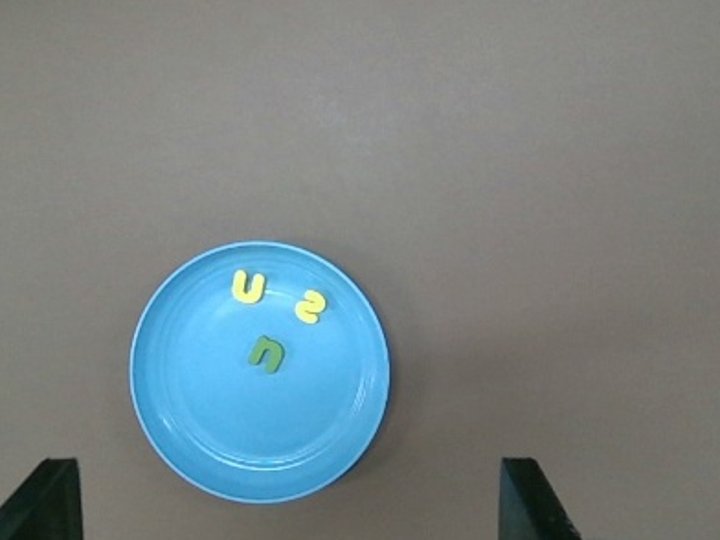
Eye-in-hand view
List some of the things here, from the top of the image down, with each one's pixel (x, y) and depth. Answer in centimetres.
- yellow letter: [258, 287], 55.4 cm
- yellow letter: [309, 311], 55.1 cm
- blue plate: [259, 371], 55.5 cm

